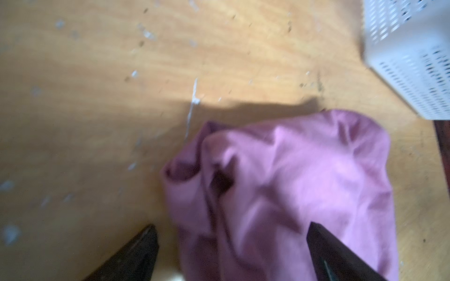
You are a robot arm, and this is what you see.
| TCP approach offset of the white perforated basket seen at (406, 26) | 8 inches |
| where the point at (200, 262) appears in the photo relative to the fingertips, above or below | Below |
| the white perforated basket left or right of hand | Right |
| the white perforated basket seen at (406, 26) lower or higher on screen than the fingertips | Higher |
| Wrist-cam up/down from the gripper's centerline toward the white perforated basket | Up |
